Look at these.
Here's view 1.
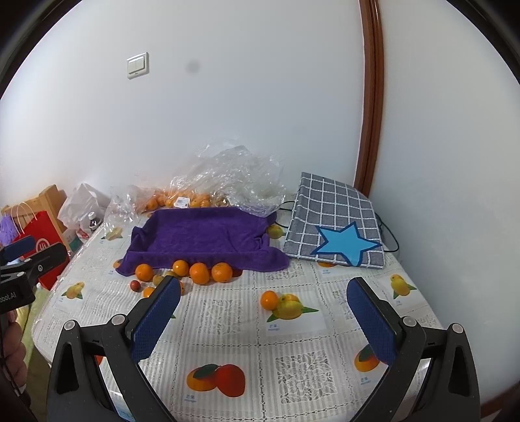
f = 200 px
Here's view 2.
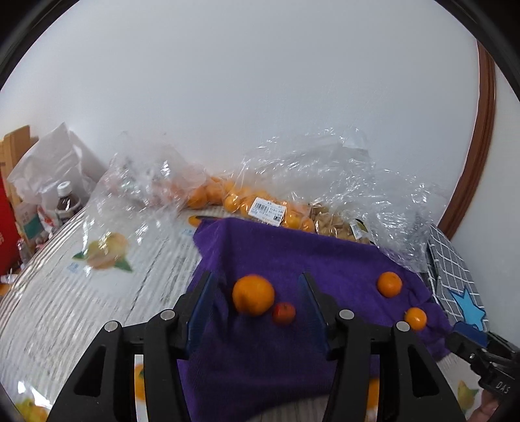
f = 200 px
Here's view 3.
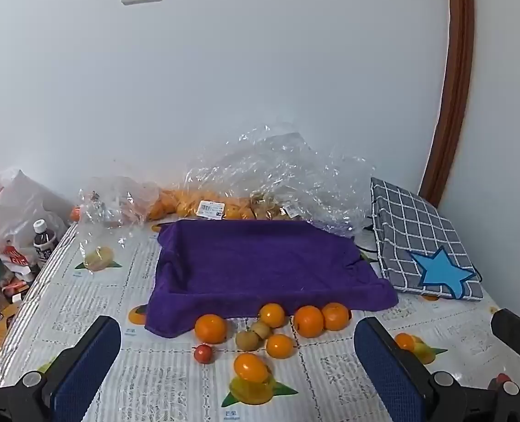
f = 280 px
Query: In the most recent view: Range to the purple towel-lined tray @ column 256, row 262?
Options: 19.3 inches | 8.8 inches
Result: 19.3 inches
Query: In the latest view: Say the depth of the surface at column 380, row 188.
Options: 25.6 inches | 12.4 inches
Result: 25.6 inches
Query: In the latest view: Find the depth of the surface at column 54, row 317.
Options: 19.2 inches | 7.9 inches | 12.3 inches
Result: 12.3 inches
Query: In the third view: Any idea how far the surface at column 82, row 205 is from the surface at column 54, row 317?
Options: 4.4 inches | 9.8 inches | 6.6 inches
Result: 9.8 inches
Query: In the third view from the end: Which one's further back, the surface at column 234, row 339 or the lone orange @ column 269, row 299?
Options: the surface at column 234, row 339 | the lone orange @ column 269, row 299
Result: the lone orange @ column 269, row 299
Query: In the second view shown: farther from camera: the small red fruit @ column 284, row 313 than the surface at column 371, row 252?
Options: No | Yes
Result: No
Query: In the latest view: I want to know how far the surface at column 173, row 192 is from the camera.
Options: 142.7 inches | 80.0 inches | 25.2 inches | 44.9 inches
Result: 25.2 inches
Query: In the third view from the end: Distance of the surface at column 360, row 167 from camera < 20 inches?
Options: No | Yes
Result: No
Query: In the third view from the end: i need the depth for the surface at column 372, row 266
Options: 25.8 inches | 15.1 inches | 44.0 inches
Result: 15.1 inches
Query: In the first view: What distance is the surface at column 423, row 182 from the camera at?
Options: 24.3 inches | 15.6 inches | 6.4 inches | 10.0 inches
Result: 15.6 inches
